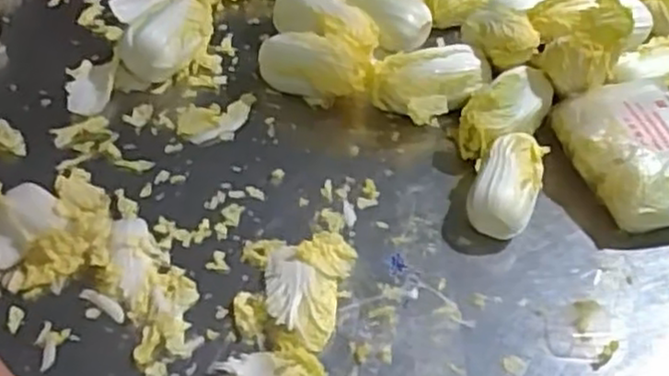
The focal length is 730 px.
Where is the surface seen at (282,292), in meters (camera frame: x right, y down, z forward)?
(-0.042, 0.088, 0.668)

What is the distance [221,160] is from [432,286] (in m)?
0.268

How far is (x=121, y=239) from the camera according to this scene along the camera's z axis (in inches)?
28.15

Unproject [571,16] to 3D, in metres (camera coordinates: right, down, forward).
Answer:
(0.284, -0.205, 0.832)

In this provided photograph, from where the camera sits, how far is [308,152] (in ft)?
2.698

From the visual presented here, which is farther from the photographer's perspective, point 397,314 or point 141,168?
point 141,168

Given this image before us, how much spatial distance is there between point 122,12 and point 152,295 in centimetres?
44.4

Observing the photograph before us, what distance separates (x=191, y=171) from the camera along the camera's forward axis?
0.787m

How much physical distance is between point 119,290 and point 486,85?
0.434m

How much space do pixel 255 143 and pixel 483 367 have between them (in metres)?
0.346

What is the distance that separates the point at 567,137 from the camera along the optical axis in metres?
0.791

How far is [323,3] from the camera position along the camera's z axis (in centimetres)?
90.7

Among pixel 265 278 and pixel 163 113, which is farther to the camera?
pixel 163 113

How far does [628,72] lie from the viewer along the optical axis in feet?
2.744

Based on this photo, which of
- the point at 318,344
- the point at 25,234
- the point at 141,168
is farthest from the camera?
the point at 141,168

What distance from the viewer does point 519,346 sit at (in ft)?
2.142

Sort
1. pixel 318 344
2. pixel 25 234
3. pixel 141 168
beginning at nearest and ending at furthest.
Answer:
1. pixel 318 344
2. pixel 25 234
3. pixel 141 168

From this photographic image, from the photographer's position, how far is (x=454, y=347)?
0.655 metres

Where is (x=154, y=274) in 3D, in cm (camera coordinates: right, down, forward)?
(-15.7, 7.3, 69.7)

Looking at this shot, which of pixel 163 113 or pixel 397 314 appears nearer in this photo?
pixel 397 314

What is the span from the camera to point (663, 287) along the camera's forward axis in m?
0.703

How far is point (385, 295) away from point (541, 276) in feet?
0.529

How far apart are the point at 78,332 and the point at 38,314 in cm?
4.2
